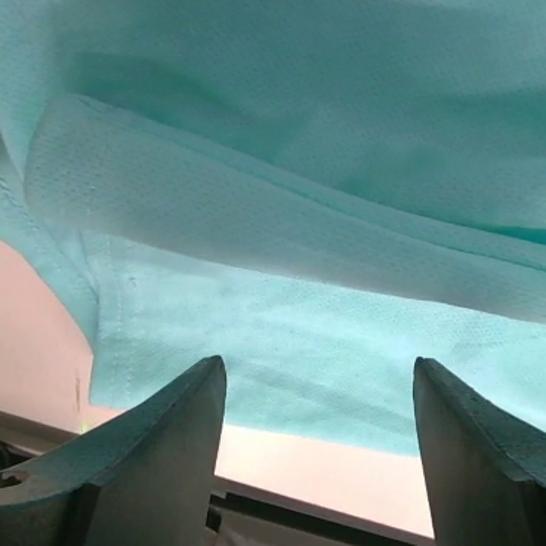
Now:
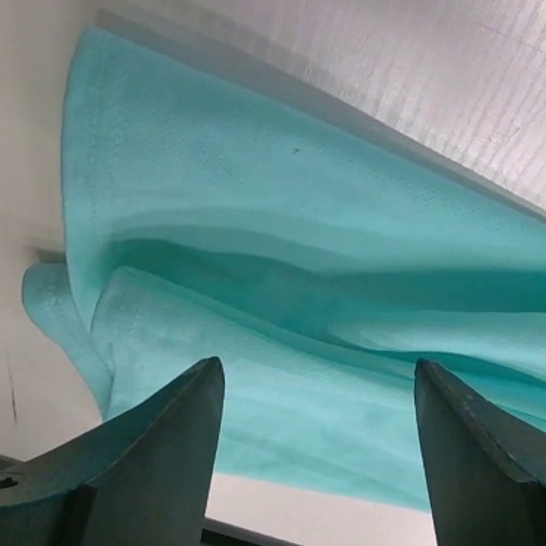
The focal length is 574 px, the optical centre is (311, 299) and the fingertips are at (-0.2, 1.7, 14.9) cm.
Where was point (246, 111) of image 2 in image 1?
out of view
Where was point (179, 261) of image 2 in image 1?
[167, 89]
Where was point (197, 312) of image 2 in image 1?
[198, 167]
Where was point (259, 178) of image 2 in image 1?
out of view
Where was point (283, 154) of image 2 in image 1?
out of view
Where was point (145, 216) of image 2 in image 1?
[103, 3]
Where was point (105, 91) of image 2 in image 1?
out of view
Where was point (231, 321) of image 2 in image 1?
[256, 180]
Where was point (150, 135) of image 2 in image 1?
out of view
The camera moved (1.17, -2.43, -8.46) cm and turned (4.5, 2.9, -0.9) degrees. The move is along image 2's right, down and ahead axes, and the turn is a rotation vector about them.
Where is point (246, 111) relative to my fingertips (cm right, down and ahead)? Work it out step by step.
Same point in image 1: out of view, so can't triangulate
Depth by eye ≈ 16.9 cm
Right of the camera = (x - centre x) · depth / focal length = (246 - 311) · 16.9 / 574 = -1.9 cm
Down from the camera = (y - centre y) · depth / focal length = (111 - 299) · 16.9 / 574 = -5.5 cm
Offset = (right, down, depth) - fingertips = (-1.9, -5.5, 16.9) - (-0.2, 1.7, 14.9) = (-1.7, -7.2, 2.0) cm
If I closed now, would that point be between the fingertips? no
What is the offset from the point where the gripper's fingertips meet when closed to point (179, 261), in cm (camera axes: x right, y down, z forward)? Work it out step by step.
Same point in image 1: (167, 89)
Lens distortion: small
Without the rotation = (167, 89) rotated by (-4.5, -2.9, 0.9) degrees = (143, 134)
Disparity in y = 134 - 261 = -127 px
Pixels from centre = 134 - 299 = -165 px
Depth = (focal length · move down - pixels from centre · move ahead) / disparity = (574 · (-2.43) - (-165) · (-8.46)) / (-127) = (-1394.82 - 1395.9) / (-127) = -2790.72 / (-127) = 22.0 cm
Right of the camera = (x - centre x) · depth / focal length = (179 - 311) · 22.0 / 574 = -5.1 cm
Down from the camera = (y - centre y) · depth / focal length = (261 - 299) · 22.0 / 574 = -1.5 cm
Offset = (right, down, depth) - fingertips = (-5.1, -1.5, 22.0) - (-0.2, 1.7, 14.9) = (-4.9, -3.2, 7.1) cm
If I closed now, would that point be between the fingertips? no
